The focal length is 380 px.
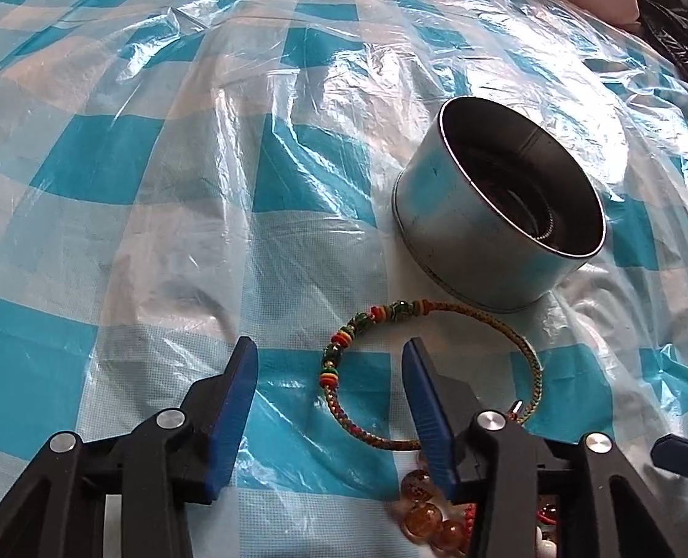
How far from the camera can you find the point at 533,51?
345 millimetres

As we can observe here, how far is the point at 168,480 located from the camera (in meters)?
0.058

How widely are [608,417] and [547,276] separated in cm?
7.8

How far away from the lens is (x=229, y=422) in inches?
3.28

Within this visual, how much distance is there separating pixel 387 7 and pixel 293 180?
11.85 inches

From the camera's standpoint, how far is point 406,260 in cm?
16.3

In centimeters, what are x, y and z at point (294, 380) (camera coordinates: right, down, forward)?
(-1.6, 3.3, 11.9)

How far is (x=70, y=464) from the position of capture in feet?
0.184

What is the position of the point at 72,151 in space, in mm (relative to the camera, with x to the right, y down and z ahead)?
(-131, -60, 140)

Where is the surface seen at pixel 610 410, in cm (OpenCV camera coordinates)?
(12.7, 6.5, 14.0)

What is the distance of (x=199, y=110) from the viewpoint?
0.541 ft

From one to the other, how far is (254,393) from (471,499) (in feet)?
0.227

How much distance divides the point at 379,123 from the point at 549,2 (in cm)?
68.1

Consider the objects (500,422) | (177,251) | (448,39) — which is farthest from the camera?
(448,39)

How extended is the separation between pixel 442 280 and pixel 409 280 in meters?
0.017

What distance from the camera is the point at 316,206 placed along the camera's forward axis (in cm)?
15.6

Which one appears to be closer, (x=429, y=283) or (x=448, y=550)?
(x=448, y=550)

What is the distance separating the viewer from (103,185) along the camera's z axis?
0.460ft

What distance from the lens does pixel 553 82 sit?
0.989ft

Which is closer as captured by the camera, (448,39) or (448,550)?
(448,550)

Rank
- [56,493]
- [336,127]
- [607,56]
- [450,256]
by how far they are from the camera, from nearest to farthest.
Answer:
[56,493] < [450,256] < [336,127] < [607,56]

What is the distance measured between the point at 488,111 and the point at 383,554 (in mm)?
199

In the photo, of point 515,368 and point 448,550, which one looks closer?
point 448,550
